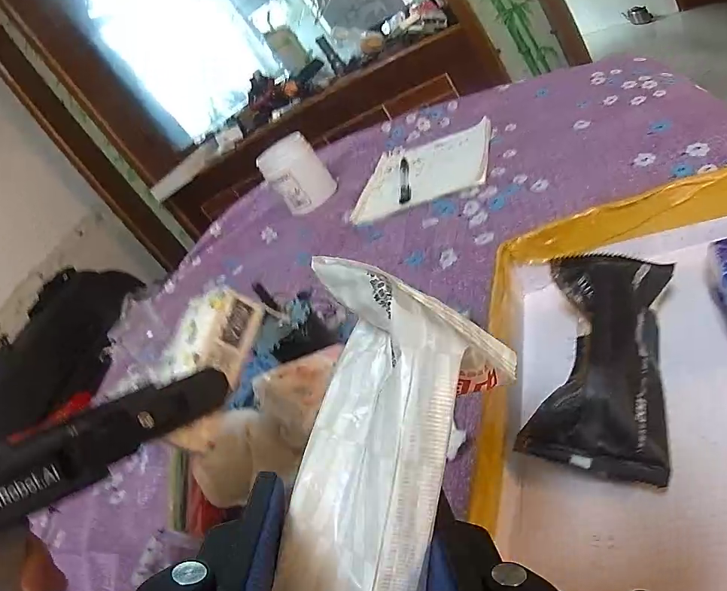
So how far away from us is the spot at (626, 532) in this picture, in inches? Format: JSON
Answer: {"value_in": 6}
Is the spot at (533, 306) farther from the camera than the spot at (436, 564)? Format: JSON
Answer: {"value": true}
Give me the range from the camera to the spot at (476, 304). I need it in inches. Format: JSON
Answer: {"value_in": 13}
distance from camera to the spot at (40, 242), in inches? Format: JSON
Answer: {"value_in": 61}
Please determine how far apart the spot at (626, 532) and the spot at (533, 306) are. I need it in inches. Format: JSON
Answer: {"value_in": 7}
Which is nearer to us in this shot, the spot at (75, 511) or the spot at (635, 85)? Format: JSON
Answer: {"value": "spot at (75, 511)"}
